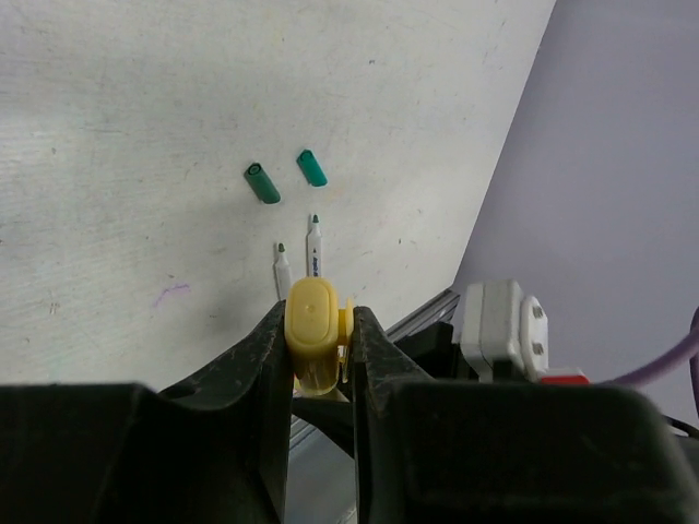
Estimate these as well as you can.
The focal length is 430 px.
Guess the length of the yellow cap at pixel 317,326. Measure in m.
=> 0.034 metres
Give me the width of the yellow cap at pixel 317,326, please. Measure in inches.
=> 0.7 inches
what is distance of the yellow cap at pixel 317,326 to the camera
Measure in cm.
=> 11.2 centimetres
